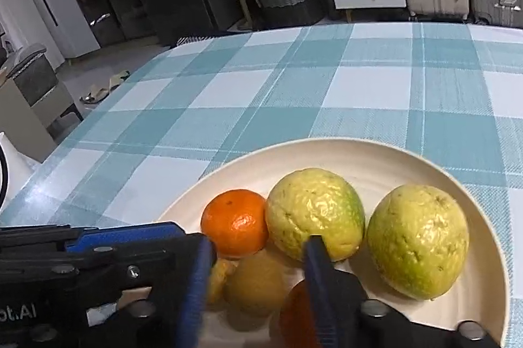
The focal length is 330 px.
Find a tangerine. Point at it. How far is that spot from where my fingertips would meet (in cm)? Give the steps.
Where the fingertips would meet: at (258, 257), depth: about 12.9 cm
Tangerine: at (235, 222), depth: about 17.6 cm
Forward = object depth - fingertip depth = 17.6 - 12.9 = 4.7 cm
Right of the fingertips: about -1.2 cm
Down from the fingertips: about -0.6 cm
Distance = sqrt(forward^2 + right^2 + down^2) = sqrt(4.7^2 + (-1.2)^2 + (-0.6)^2) = 4.9 cm
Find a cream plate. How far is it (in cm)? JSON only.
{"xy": [349, 146], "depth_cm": 20.4}
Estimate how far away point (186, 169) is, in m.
0.279
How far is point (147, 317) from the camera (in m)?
0.071
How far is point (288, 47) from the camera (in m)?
0.399
